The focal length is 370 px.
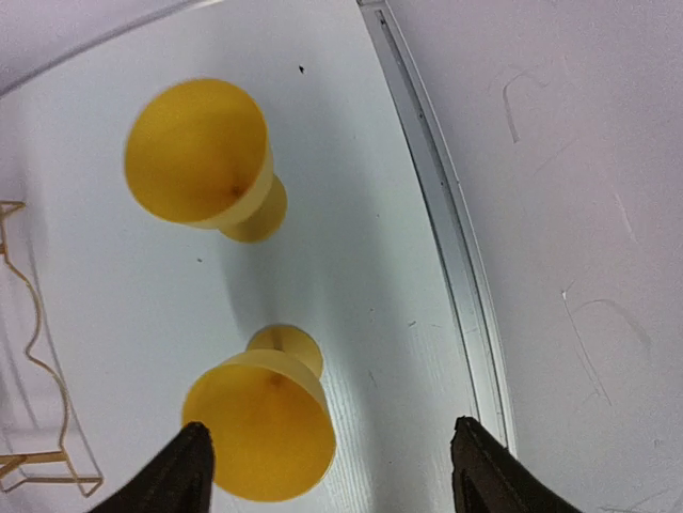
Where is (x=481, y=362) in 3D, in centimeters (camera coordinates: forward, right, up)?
(35.7, 15.7, -11.2)

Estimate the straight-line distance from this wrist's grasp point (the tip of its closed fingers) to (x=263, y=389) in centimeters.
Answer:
9.9

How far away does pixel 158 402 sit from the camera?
0.327 m

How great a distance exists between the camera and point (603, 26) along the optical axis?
132 mm

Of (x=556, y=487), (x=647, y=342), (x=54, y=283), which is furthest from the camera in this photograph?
(x=54, y=283)

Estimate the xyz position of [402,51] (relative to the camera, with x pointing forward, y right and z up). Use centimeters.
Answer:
(37.2, 7.9, 23.5)

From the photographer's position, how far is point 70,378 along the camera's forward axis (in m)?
0.321

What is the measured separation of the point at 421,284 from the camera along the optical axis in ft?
1.145

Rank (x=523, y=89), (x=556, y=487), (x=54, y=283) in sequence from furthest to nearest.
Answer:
(x=54, y=283) → (x=556, y=487) → (x=523, y=89)

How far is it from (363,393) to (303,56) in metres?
0.355

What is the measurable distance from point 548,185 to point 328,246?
0.201 metres

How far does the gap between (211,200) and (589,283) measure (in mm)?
247

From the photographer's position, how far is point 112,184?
0.336 meters

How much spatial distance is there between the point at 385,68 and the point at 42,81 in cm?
44.0

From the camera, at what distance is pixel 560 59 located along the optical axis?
0.571 feet

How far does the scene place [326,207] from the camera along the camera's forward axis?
13.68 inches

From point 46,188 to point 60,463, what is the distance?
1.089 feet

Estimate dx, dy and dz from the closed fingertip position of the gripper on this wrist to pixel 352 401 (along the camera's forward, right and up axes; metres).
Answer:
(0.246, 0.019, -0.088)

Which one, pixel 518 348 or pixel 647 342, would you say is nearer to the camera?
pixel 647 342

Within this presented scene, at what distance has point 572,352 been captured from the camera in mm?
241

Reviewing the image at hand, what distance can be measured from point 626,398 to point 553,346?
88 mm

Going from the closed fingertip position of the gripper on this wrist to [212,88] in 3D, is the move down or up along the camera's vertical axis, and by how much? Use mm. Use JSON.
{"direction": "up", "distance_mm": 145}

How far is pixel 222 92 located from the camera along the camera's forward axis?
18.2cm

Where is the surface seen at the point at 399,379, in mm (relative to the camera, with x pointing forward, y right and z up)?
(343, 64, -120)

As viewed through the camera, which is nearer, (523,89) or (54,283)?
(523,89)

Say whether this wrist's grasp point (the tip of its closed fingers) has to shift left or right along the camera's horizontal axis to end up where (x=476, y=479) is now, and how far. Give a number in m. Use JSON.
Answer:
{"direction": "right", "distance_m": 0.036}

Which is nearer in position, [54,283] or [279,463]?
[279,463]
